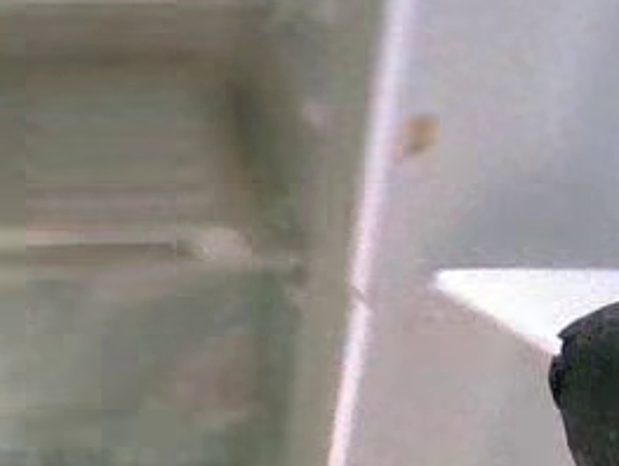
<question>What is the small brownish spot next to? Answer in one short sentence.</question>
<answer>It is next to the pale, bright edge that runs down the middle of the picture.</answer>
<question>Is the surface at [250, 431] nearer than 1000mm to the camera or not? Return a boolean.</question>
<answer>True</answer>
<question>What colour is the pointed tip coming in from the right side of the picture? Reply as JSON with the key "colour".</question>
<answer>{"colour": "white"}</answer>
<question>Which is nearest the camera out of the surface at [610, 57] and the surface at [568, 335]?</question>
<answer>surface at [568, 335]</answer>
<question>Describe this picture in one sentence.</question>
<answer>A blurry close-up shows a greenish-grey, box-like object with a pale edge on the left, and a plain grey surface with a small spot and a pointed gripper tip on the right.</answer>
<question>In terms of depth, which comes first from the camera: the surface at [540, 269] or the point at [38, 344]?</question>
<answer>surface at [540, 269]</answer>
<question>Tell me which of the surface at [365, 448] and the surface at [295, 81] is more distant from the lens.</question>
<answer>surface at [295, 81]</answer>
